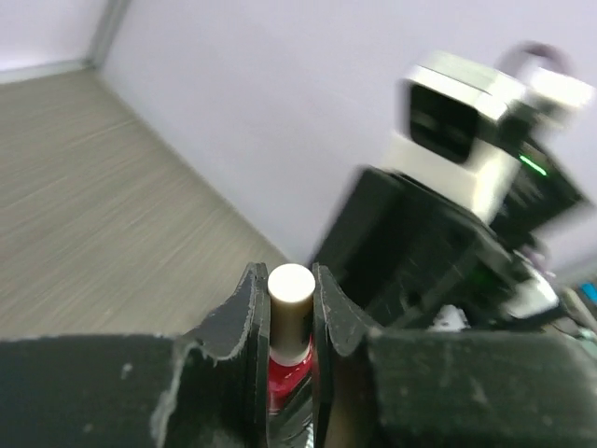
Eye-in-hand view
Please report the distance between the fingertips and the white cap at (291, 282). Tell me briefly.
Distance is 35 mm.
